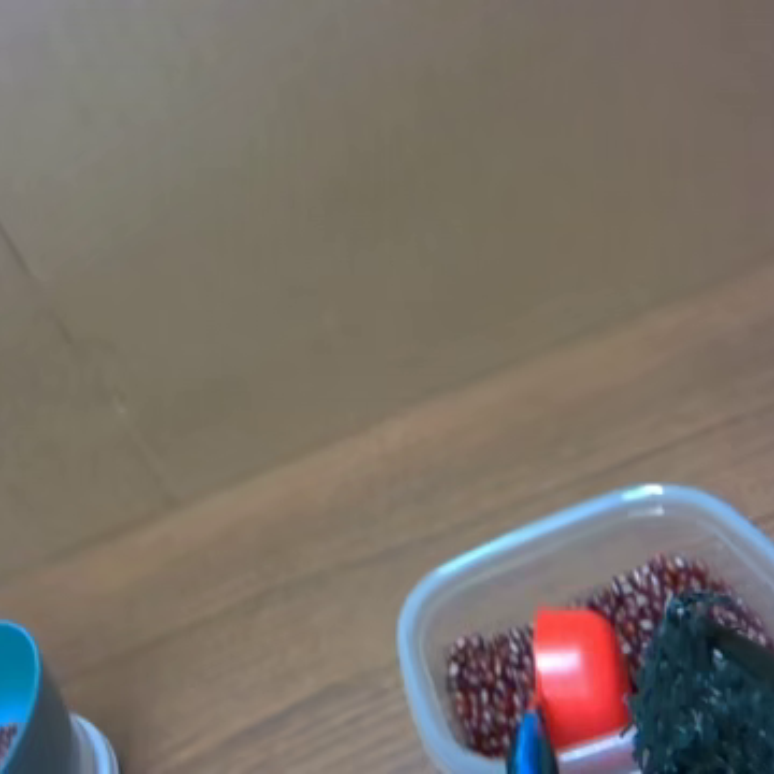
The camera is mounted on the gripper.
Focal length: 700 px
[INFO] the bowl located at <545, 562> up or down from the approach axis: down
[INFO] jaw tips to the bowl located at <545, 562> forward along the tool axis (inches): 7.9
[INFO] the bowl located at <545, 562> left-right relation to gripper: right
